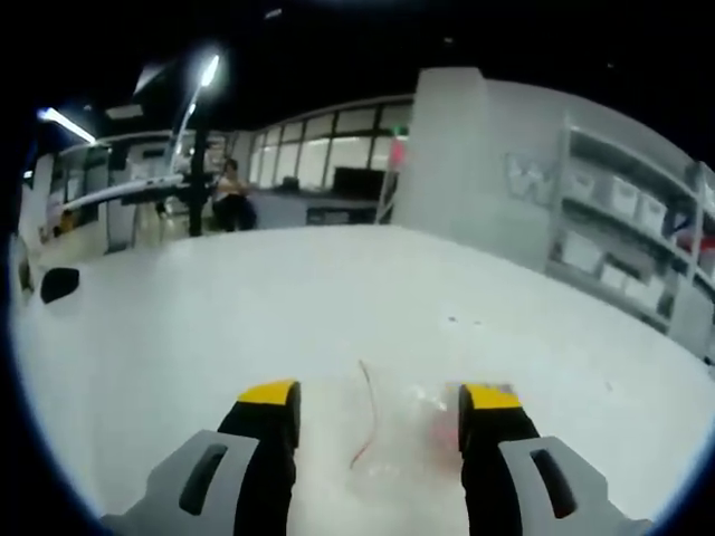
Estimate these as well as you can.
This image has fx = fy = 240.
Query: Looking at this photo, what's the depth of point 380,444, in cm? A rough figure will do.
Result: Roughly 11 centimetres.
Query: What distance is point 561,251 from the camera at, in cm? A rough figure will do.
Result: I'd estimate 161 centimetres.
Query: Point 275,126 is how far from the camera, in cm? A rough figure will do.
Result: Depth: 430 centimetres.
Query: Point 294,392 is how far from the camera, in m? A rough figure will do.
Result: The camera is 0.09 metres from point 294,392.
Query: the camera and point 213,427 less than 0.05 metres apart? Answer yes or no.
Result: no
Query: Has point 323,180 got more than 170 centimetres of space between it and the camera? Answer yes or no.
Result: yes
